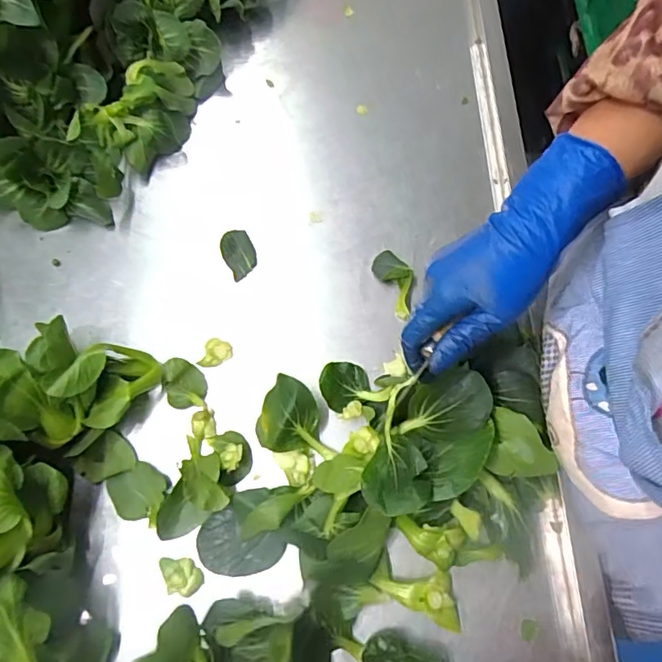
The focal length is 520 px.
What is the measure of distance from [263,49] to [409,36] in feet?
0.51

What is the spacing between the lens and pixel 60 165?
0.47 metres

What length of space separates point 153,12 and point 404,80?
0.25 metres

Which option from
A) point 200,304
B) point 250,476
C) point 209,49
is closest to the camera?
point 250,476

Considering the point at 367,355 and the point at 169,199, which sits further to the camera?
the point at 169,199

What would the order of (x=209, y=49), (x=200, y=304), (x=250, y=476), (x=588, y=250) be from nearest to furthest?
(x=588, y=250)
(x=250, y=476)
(x=200, y=304)
(x=209, y=49)

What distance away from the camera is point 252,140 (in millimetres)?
513

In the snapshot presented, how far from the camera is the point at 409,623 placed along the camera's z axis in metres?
0.39

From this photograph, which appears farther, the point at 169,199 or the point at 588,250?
the point at 169,199

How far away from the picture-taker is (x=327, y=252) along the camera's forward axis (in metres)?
0.47

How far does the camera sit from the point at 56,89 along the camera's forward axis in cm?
48.3

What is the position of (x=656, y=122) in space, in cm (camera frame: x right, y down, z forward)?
(19.7, -12.6, 31.5)

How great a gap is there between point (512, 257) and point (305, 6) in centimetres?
42.4

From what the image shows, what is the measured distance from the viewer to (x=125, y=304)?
0.47 m

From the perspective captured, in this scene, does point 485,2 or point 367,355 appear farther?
point 485,2

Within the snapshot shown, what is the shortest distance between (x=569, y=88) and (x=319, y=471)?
32.2cm

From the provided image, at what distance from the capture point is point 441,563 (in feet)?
1.26

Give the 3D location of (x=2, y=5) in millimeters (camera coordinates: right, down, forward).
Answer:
(-280, -277, 443)

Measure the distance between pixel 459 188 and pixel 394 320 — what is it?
0.476ft

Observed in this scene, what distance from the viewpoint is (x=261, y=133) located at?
0.51 metres

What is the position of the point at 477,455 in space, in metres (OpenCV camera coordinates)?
(0.103, 0.088, 0.367)

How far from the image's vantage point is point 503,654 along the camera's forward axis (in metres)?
0.37

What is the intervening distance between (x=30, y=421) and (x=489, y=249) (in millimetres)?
350
